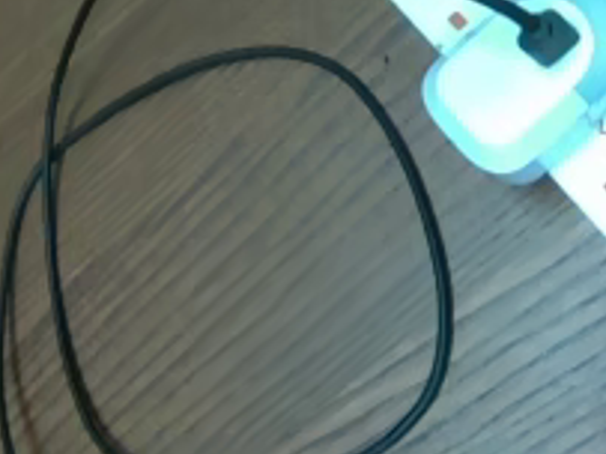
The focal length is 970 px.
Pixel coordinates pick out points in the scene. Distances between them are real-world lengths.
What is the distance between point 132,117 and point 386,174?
0.434 ft

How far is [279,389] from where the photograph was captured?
41.2cm

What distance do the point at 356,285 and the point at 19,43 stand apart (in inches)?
9.03

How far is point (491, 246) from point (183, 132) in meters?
0.152

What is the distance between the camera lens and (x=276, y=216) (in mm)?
423

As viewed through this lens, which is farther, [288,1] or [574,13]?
[288,1]

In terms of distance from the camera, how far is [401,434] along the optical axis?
38.7 centimetres

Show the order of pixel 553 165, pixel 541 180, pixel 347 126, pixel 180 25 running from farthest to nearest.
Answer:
pixel 180 25 → pixel 347 126 → pixel 541 180 → pixel 553 165

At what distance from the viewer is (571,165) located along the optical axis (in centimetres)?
35.2

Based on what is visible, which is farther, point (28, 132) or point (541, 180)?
point (28, 132)

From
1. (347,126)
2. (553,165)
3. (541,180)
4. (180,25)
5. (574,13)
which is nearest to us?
(574,13)

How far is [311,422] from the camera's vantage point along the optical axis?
40.3cm

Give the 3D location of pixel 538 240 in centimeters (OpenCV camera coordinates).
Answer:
(8.7, 0.5, 37.8)

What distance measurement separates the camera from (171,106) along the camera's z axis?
45.4cm

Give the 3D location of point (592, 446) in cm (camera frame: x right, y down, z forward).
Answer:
(10.1, 7.8, 36.1)

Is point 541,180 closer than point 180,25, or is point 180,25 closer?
point 541,180

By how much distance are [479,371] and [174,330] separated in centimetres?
13.6

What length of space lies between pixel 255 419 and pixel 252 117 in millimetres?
132

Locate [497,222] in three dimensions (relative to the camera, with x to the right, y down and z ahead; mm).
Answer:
(73, -2, 385)

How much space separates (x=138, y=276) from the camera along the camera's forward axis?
447 millimetres

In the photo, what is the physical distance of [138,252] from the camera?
449 millimetres

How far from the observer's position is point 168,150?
45.0 cm

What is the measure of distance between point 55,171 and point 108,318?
8.2 centimetres
